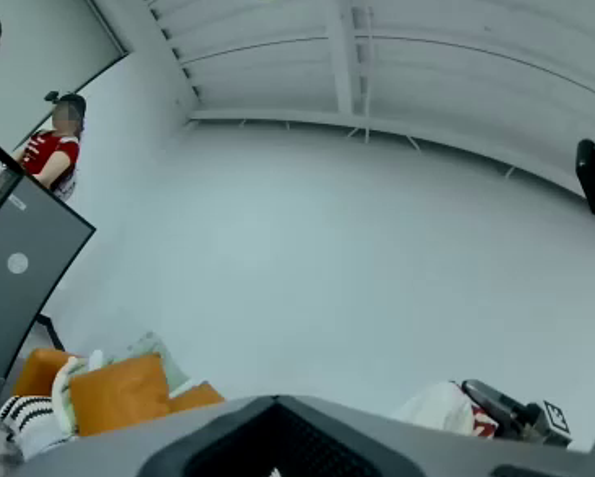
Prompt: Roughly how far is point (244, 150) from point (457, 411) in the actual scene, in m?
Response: Approximately 1.93 meters.

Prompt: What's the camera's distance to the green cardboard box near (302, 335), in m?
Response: I don't see any green cardboard box in this image.

